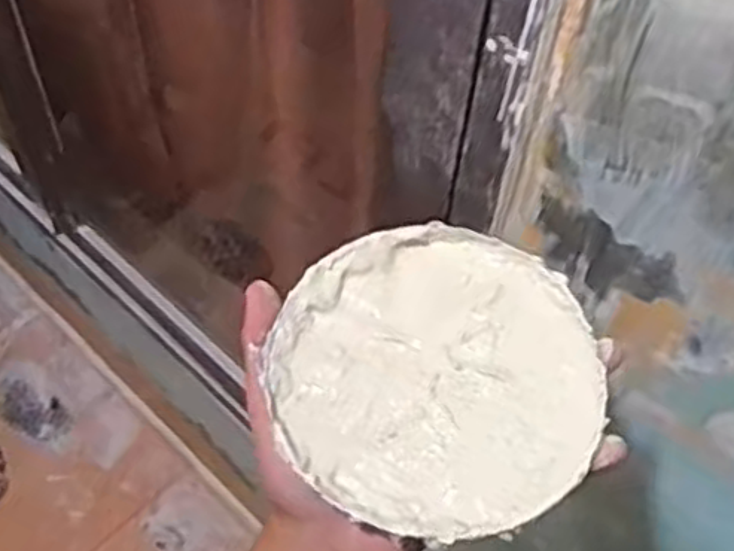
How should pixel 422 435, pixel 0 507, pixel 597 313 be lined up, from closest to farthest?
pixel 422 435
pixel 597 313
pixel 0 507

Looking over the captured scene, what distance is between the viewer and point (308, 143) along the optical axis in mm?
1923

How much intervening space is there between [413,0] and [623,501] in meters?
0.397

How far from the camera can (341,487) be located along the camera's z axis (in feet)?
1.353

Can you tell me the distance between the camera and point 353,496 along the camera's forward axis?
0.411 metres

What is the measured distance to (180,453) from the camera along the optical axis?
1.651 m

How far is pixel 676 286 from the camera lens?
51.3 cm

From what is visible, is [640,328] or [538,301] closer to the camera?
[538,301]

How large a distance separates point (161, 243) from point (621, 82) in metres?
1.520

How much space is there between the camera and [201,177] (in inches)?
72.24

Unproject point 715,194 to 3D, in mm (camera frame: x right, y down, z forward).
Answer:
(164, -39, 456)

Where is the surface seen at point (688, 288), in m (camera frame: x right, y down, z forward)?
(0.169, 0.006, 0.508)

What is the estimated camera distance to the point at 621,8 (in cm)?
42.4

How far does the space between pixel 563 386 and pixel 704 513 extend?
0.874ft

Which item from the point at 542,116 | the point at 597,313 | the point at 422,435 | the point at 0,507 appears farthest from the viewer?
the point at 0,507

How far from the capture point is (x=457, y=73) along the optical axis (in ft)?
1.783

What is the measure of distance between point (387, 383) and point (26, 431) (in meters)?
1.349

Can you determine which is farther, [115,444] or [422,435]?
[115,444]

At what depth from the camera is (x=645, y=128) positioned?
462mm

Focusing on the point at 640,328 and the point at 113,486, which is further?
the point at 113,486

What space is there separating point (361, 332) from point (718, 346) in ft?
0.674

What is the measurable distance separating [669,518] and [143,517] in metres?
1.109

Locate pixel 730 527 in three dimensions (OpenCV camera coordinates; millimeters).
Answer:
(231, 163, 626)
